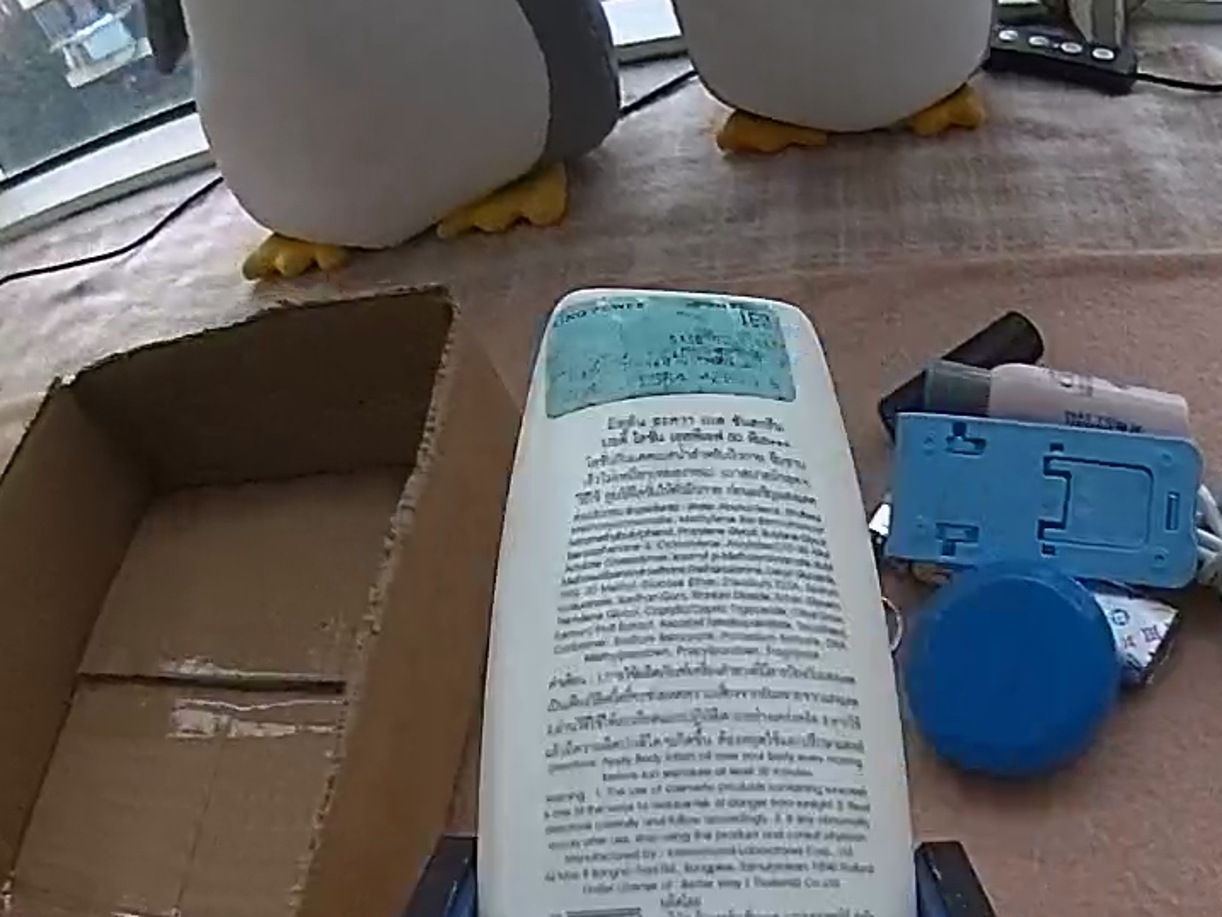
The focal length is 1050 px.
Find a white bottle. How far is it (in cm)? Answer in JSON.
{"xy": [694, 776], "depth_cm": 10.1}
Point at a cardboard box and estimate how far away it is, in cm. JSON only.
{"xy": [193, 691], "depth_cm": 29.1}
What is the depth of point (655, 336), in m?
0.13
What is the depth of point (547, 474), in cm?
11.8
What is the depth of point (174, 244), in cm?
47.2
